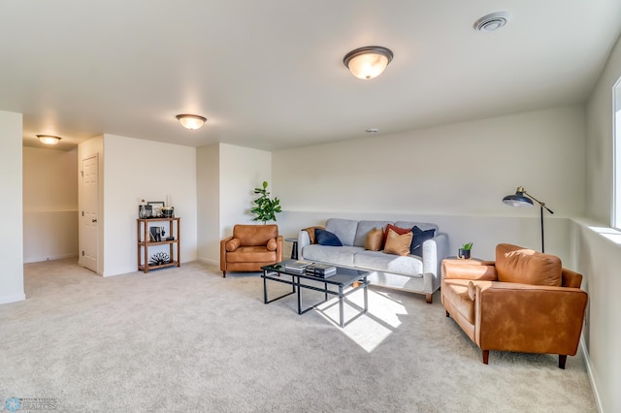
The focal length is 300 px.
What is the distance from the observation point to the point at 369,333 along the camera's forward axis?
9.43ft

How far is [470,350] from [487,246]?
2.11 metres

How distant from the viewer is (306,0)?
1.70 metres

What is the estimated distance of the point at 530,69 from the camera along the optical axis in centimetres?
263

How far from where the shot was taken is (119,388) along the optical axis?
205 centimetres

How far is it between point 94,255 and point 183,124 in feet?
10.7

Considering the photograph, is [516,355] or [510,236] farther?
[510,236]

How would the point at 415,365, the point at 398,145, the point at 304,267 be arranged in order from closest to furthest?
the point at 415,365 < the point at 304,267 < the point at 398,145

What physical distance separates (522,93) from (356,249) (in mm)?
2846

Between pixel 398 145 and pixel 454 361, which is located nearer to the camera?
pixel 454 361

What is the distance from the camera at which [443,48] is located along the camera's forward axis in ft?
7.38

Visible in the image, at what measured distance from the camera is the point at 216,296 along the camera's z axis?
13.0ft

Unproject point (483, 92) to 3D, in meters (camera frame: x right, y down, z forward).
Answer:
(1.83, -1.21, 3.19)

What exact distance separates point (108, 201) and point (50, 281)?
4.83 ft

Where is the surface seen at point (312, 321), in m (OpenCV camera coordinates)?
(0.03, 1.20, 3.15)

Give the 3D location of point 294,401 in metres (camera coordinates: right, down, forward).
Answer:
(-0.10, 1.24, 1.91)

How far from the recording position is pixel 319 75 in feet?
8.93

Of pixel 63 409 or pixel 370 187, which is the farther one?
pixel 370 187

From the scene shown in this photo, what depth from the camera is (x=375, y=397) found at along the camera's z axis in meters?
1.96

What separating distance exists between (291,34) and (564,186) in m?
3.86

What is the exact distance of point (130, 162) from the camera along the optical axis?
5332mm

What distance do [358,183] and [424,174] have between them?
1.20 meters

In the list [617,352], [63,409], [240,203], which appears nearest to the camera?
[617,352]
